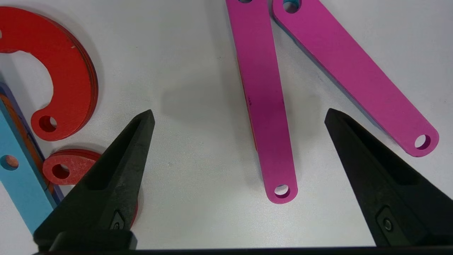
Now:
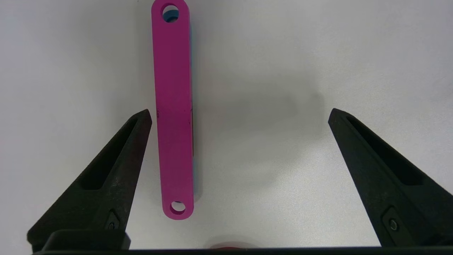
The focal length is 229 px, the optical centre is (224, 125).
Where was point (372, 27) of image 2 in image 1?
out of view
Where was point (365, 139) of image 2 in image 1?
on the gripper
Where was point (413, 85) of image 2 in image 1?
out of view
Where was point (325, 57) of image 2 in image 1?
out of view
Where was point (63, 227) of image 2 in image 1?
on the gripper
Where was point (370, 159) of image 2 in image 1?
on the gripper
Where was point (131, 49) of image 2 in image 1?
out of view
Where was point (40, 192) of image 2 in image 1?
out of view
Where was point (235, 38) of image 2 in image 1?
out of view
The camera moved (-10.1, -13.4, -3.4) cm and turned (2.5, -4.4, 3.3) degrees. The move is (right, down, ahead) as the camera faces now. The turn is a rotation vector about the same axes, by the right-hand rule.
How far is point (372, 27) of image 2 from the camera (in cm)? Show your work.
In image 1: out of view, so can't triangulate
Depth ~ 13.0 cm
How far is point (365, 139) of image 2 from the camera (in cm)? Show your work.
In image 1: it moves with the camera, so can't triangulate
Depth ~ 9.5 cm
